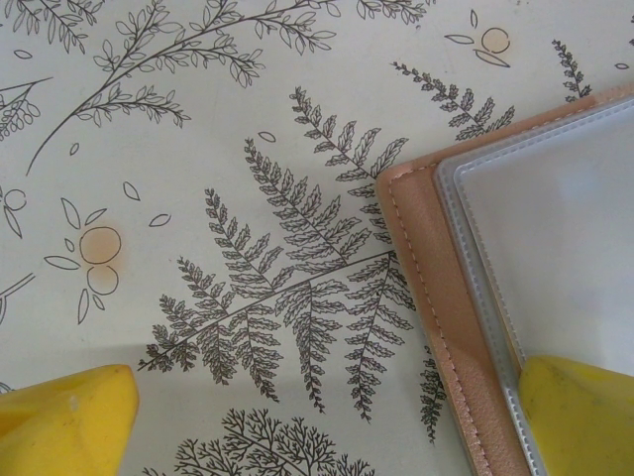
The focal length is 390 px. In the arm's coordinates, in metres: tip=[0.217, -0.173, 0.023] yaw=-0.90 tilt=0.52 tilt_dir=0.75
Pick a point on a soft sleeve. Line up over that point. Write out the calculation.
Soft sleeve: at (571, 230)
Spot straight below the gripper: (329, 366)
Offset right in the picture ≈ 0.063 m
Offset up in the picture ≈ 0.036 m
Picture right, in the arm's axes = (cos(yaw), sin(yaw)) = (cos(-0.90), sin(-0.90)) = (0.622, -0.783)
Picture up, in the arm's axes = (-sin(yaw), cos(yaw)) = (0.783, 0.622)
Move = offset right × picture right + offset up × picture up = 0.063 × (0.622, -0.783) + 0.036 × (0.783, 0.622) = (0.067, -0.027) m
Target = tip + move = (0.217, -0.173) + (0.067, -0.027) = (0.284, -0.200) m
Distance to move = √(0.067² + (-0.027)²) = 0.072 m
Lined up already (within 0.02 m)? 0.072 ≥ 0.02, so no
